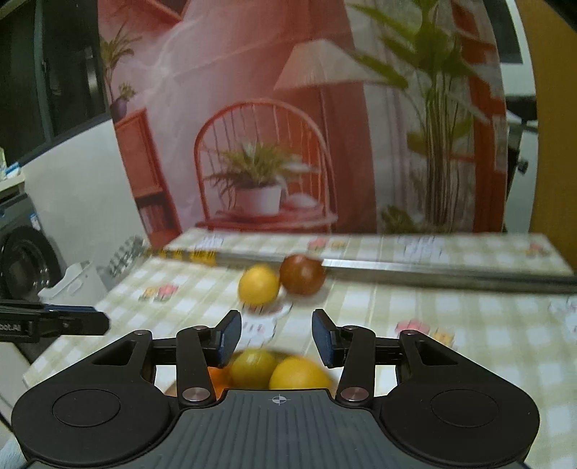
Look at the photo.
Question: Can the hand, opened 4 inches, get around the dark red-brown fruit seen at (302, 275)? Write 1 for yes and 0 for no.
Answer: 1

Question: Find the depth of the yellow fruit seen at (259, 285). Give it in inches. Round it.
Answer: 15 inches

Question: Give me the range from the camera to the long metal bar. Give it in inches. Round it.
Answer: 13 inches

